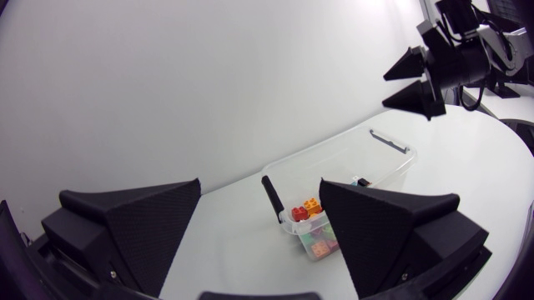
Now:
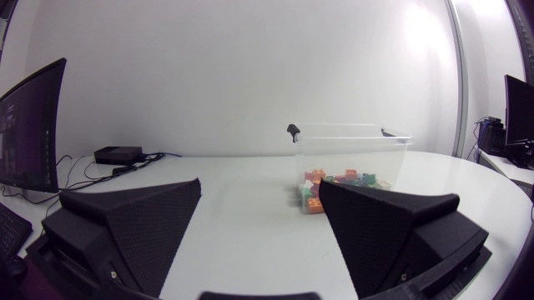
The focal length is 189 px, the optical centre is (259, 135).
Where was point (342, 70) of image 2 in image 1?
[296, 51]
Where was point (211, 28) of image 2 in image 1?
[124, 61]
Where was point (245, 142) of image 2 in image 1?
[215, 172]
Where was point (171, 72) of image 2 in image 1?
[105, 131]
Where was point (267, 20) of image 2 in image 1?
[186, 23]
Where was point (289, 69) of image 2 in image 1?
[234, 74]
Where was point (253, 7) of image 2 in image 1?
[164, 14]
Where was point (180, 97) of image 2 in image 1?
[127, 154]
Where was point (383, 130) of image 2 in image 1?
[372, 132]
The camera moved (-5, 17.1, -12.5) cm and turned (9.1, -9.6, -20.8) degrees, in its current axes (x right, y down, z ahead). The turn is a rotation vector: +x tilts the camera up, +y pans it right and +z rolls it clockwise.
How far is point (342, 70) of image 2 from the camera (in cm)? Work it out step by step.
In image 1: (296, 51)
Lens distortion: too large to triangulate
Depth by eye ≈ 74.7 cm
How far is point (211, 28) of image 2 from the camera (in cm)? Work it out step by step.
In image 1: (124, 61)
Lens distortion: too large to triangulate
Depth by eye ≈ 70.0 cm
